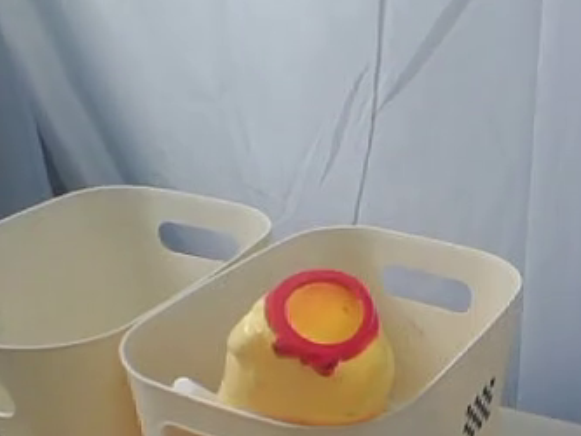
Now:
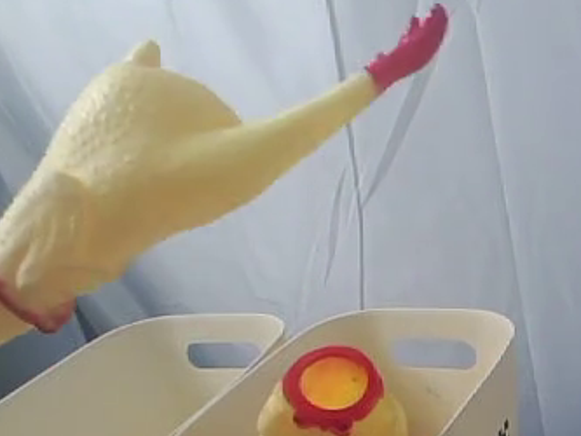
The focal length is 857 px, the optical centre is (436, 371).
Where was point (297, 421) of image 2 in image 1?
[276, 348]
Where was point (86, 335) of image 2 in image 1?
[52, 186]
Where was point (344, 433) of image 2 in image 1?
[326, 371]
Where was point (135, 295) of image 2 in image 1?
[111, 153]
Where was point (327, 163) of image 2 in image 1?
[348, 53]
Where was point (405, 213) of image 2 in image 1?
[422, 127]
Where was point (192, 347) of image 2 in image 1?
[166, 227]
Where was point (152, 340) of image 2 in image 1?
[123, 210]
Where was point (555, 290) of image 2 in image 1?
[565, 244]
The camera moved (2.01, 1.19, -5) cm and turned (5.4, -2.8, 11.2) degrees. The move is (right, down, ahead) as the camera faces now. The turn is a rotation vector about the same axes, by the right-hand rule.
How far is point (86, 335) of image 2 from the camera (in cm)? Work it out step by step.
In image 1: (52, 186)
Lens distortion: small
With the camera's turn undone = (52, 186) rotated by (-5.4, 2.8, -11.2) degrees = (85, 343)
Shift in y = 343 - 335 = 8 px, too small to triangulate
Estimated depth ≈ 125.2 cm
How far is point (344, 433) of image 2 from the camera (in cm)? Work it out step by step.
In image 1: (326, 371)
Lens distortion: small
With the camera's turn undone = (326, 371) rotated by (-5.4, 2.8, -11.2) degrees = (378, 469)
Shift in y = 469 - 433 = 36 px
Pixels from centre = 469 - 371 = 98 px
Depth = (focal length × move down - pixels from centre × move ahead) / shift = (857 × 1.19 - 98 × (-5)) / 36 = (1019.83 - (-490)) / 36 = 1509.83 / 36 = 41.9 cm
